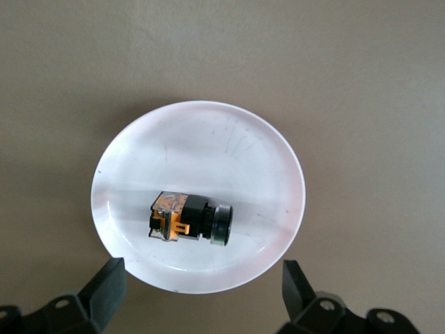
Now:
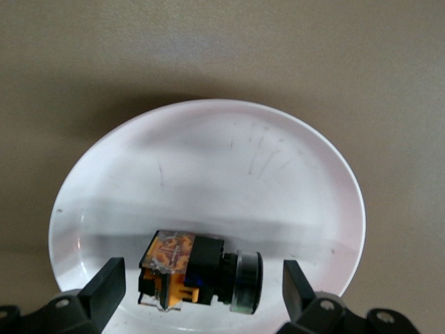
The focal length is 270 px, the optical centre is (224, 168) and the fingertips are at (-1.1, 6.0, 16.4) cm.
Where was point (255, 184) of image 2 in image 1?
[229, 160]
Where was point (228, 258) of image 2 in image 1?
[209, 208]
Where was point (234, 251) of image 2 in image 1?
[214, 206]
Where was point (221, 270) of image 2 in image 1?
[204, 214]
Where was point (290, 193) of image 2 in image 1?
[254, 167]
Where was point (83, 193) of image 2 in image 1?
[113, 162]
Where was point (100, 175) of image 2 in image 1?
[125, 150]
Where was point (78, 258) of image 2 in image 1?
[107, 210]
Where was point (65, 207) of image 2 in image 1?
[103, 171]
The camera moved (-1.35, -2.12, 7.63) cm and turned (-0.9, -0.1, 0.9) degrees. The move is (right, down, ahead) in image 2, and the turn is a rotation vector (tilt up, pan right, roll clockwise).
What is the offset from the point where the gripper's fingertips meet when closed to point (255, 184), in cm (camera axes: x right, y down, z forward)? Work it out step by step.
Match in image 1: (229, 160)
Lens distortion: small
With the camera's turn undone = (229, 160) rotated by (0.9, 0.1, -0.9) degrees = (229, 156)
Parallax in y = 156 - 184 = -28 px
Pixels from centre = 156 - 168 = -12 px
Depth = (focal length * move down - pixels from centre * move ahead) / parallax = (270 * (-2.12) - (-12) * 7.63) / (-28) = (-572.4 - (-91.56)) / (-28) = -480.84 / (-28) = 17.2 cm
Right of the camera = (x - centre x) * depth / focal length = (255 - 224) * 17.2 / 270 = 2.0 cm
Down from the camera = (y - centre y) * depth / focal length = (184 - 168) * 17.2 / 270 = 1.0 cm
Offset = (right, down, depth) - fingertips = (2.0, 1.0, 17.2) - (-1.1, 6.0, 16.4) = (3.1, -5.0, 0.8) cm
Would closing now pinch that exact spot? no
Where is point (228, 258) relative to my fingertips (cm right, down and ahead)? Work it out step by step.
Match in image 1: (209, 208)
Lens distortion: small
With the camera's turn undone = (209, 208) rotated by (0.9, 0.1, -0.9) degrees = (210, 204)
Parallax in y = 204 - 258 = -54 px
Pixels from centre = 204 - 168 = 36 px
Depth = (focal length * move down - pixels from centre * move ahead) / parallax = (270 * (-2.12) - 36 * 7.63) / (-54) = (-572.4 - 274.68) / (-54) = -847.08 / (-54) = 15.7 cm
Right of the camera = (x - centre x) * depth / focal length = (228 - 224) * 15.7 / 270 = 0.2 cm
Down from the camera = (y - centre y) * depth / focal length = (258 - 168) * 15.7 / 270 = 5.2 cm
Offset = (right, down, depth) - fingertips = (0.2, 5.2, 15.7) - (-1.1, 6.0, 16.4) = (1.3, -0.8, -0.7) cm
Would closing now pinch that exact spot? yes
